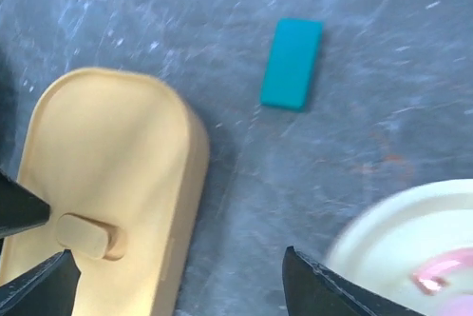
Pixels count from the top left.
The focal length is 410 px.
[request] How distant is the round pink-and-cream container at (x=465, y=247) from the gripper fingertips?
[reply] 4.6 in
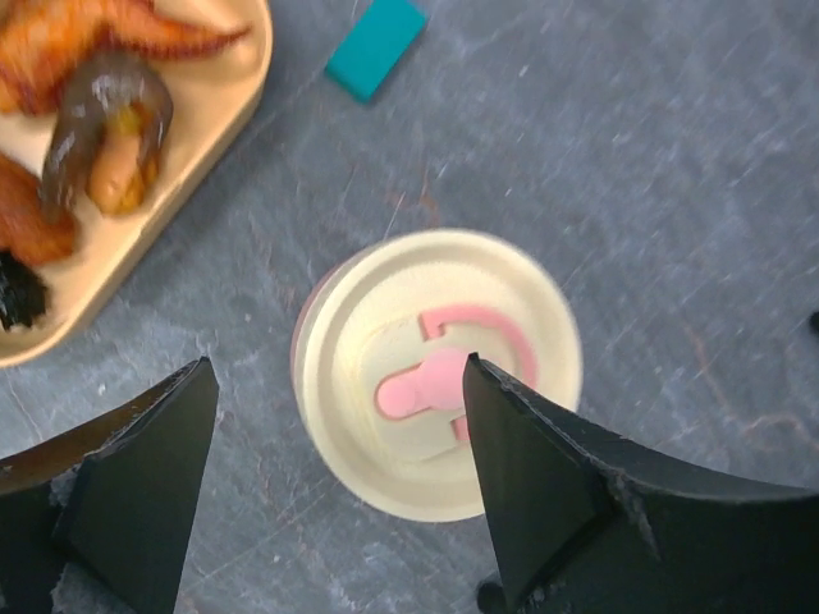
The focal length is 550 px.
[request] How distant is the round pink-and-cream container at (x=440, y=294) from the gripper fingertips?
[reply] 3.3 in
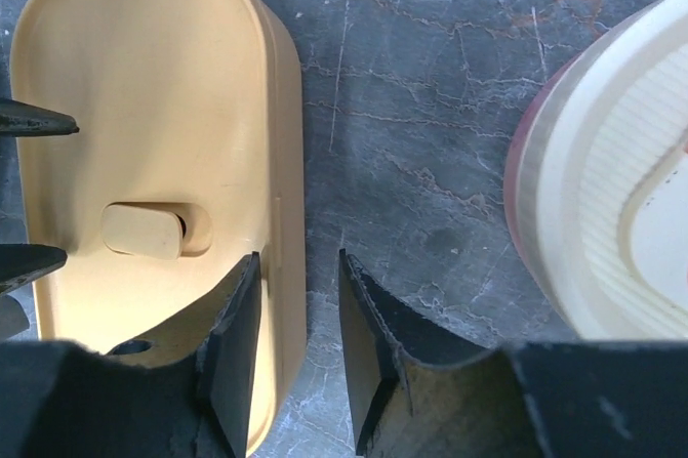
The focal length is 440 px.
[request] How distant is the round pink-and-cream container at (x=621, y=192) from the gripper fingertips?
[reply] 3.7 in
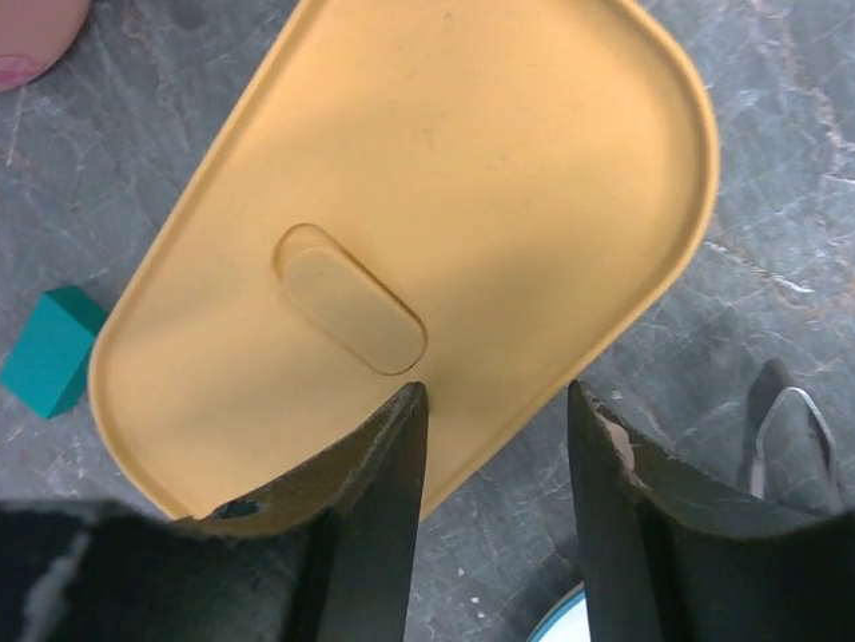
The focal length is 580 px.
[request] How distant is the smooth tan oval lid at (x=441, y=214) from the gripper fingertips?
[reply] 1.9 in
